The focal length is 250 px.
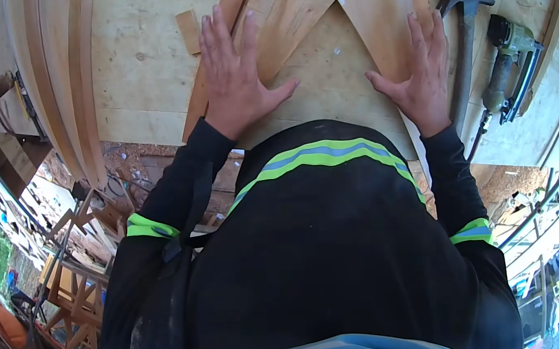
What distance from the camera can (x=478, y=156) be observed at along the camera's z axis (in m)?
0.472

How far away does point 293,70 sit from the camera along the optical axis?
39.2cm

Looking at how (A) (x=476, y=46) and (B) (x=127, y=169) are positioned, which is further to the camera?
(B) (x=127, y=169)

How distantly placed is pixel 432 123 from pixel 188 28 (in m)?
0.403

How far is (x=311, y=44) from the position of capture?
357 mm

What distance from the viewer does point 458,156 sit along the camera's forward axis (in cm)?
30.9

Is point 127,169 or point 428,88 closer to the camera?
point 428,88

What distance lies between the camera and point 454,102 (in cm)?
37.9

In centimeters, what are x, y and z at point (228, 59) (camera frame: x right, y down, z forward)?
(-6.9, -15.2, 30.6)

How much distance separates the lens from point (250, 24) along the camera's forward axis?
0.897 feet

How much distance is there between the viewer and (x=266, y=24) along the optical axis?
305mm

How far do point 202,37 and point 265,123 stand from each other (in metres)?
0.211

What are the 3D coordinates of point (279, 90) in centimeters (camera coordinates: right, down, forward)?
(-0.1, -11.9, 34.7)

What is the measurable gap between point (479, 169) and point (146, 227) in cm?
234.6

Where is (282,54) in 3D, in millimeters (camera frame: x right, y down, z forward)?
(4, -174, 336)

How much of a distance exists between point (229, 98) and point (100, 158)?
464 mm

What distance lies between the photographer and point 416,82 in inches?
11.44

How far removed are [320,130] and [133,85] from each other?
1.222 ft

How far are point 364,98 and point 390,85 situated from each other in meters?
0.095

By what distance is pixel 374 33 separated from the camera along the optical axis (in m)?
0.301
